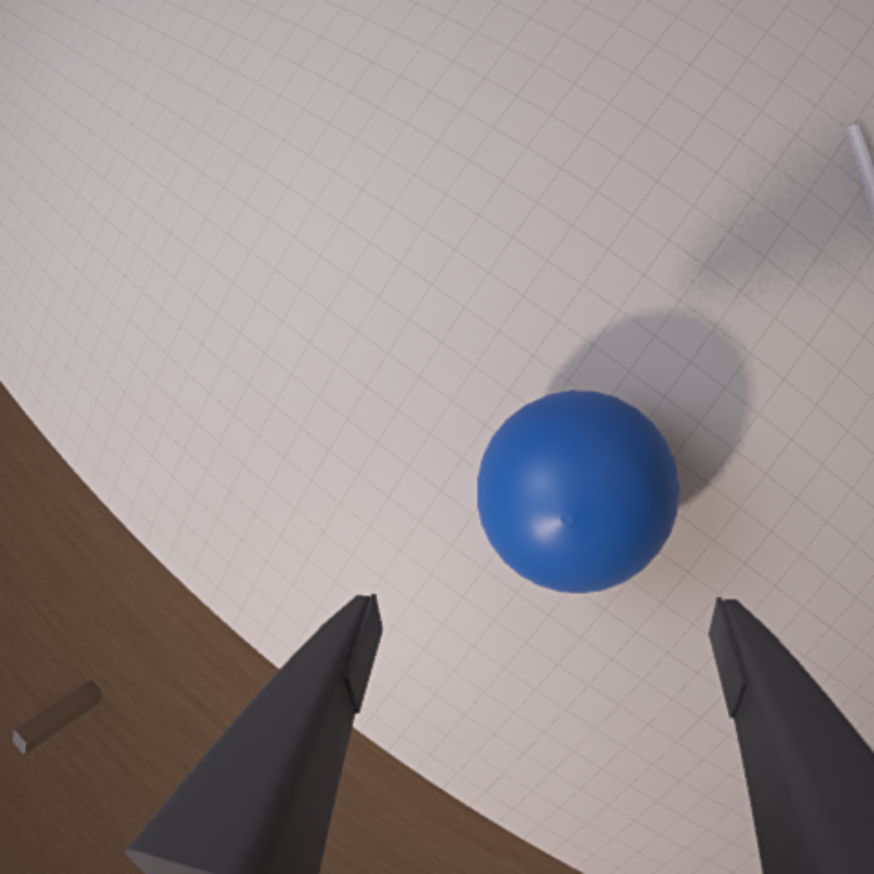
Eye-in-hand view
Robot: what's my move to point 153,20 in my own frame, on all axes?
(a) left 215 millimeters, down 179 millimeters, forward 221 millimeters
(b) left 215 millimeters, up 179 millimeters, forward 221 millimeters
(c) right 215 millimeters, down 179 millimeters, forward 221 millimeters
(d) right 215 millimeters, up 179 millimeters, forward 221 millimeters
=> (b)
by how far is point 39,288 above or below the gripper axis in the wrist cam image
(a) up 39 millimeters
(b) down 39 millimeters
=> (a)
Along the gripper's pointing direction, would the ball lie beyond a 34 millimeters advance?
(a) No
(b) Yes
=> (b)
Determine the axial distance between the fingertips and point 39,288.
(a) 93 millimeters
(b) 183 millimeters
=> (b)
